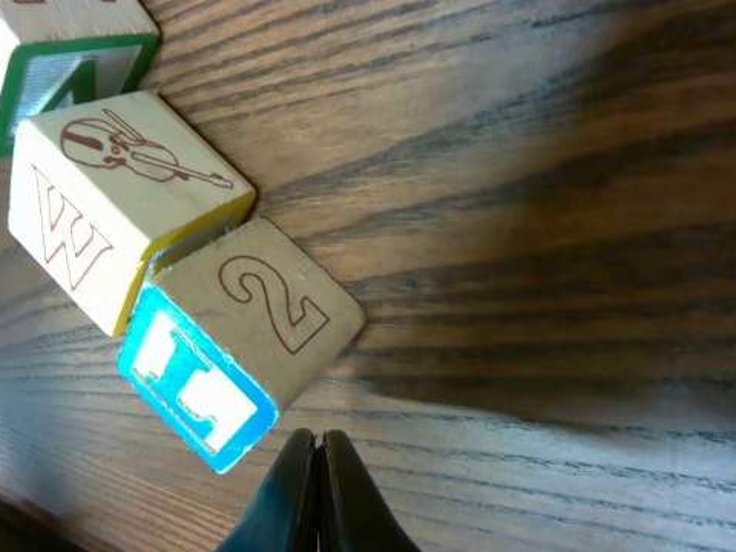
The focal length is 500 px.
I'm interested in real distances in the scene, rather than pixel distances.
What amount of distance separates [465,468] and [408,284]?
4.2cm

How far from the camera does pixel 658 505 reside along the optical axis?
0.292ft

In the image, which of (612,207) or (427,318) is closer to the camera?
(612,207)

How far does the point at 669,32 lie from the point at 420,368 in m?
0.065

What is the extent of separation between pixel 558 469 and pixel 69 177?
99 mm

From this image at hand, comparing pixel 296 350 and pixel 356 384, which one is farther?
pixel 356 384

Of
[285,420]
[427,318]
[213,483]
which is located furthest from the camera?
[213,483]

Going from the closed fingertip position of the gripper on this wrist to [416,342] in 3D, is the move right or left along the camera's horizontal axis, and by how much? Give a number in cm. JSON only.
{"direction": "right", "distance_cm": 1.9}

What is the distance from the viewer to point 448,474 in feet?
0.357

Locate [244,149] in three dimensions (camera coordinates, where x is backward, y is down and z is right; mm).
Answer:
(-96, -25, -24)

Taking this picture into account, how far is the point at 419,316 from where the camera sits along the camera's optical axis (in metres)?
0.094

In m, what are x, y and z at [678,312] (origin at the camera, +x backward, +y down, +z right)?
(-0.074, 0.005, 0.043)

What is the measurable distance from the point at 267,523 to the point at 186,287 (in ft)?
0.123

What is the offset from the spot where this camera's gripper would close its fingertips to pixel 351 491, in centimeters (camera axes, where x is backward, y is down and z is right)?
(2.6, -0.5, 0.8)

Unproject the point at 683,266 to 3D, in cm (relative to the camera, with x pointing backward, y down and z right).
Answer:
(-7.1, -0.1, 4.2)

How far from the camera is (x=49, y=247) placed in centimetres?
8.3

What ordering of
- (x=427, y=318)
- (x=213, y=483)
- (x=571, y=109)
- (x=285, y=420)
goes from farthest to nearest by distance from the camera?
1. (x=213, y=483)
2. (x=285, y=420)
3. (x=427, y=318)
4. (x=571, y=109)

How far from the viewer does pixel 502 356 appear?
0.090 m

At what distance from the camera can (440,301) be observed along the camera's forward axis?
0.091 meters

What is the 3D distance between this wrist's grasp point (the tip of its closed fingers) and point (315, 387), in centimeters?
2.3

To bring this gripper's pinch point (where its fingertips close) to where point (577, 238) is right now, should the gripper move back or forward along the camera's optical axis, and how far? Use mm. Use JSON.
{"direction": "back", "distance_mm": 19}

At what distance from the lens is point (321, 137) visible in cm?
8.7

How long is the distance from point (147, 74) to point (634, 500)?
122mm

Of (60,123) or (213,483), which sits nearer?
(60,123)

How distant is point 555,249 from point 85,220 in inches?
2.92

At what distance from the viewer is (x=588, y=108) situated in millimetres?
68

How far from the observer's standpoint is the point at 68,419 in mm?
198
